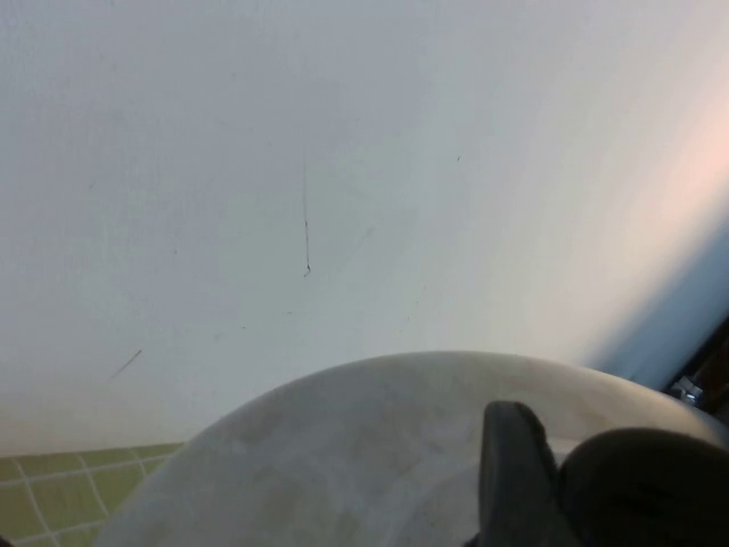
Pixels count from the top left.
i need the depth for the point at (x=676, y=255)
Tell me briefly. Looks like 1.133 m.
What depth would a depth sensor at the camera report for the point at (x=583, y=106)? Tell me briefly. 0.638 m from the camera.
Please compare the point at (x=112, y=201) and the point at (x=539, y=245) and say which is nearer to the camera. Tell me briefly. Looks like the point at (x=112, y=201).
